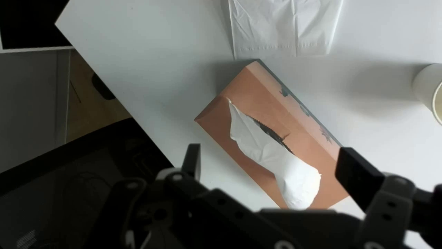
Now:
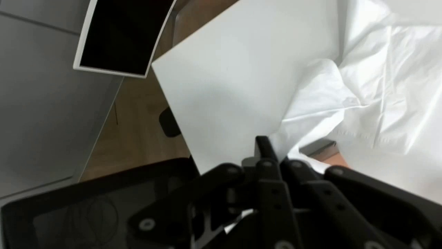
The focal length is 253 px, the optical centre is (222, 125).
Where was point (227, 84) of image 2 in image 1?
[138, 26]
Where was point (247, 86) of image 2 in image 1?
[158, 22]
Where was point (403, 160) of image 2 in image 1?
[327, 61]
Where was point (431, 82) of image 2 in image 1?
out of view
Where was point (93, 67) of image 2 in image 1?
[18, 48]
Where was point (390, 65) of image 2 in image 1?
out of view
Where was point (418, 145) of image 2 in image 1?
[338, 41]
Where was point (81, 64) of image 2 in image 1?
[4, 47]
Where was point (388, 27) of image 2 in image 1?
out of view
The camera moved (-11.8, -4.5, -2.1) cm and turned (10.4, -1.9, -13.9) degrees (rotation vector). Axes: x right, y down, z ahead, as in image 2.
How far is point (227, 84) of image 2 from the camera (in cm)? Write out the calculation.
Match in image 1: (138, 26)
Lens distortion: small
Corrected for the turn = (138, 26) rotated by (-10.4, 1.9, 13.9) degrees = (171, 61)
Parallax in x = 171 - 227 = -56 px
Pixels from centre = 171 - 222 = -51 px
Depth = (focal length * move right - pixels from centre * move ahead) / parallax = (253 * (-11.8) - (-51) * (-2.1)) / (-56) = (-2985.4 - 107.1) / (-56) = -3092.5 / (-56) = 55.2 cm
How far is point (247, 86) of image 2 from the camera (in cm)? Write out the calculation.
Match in image 1: (158, 22)
Lens distortion: small
Corrected for the turn = (158, 22) rotated by (-10.4, 1.9, 13.9) degrees = (190, 62)
Parallax in x = 190 - 247 = -57 px
Pixels from centre = 190 - 222 = -32 px
Depth = (focal length * move right - pixels from centre * move ahead) / parallax = (253 * (-11.8) - (-32) * (-2.1)) / (-57) = (-2985.4 - 67.2) / (-57) = -3052.6 / (-57) = 53.6 cm
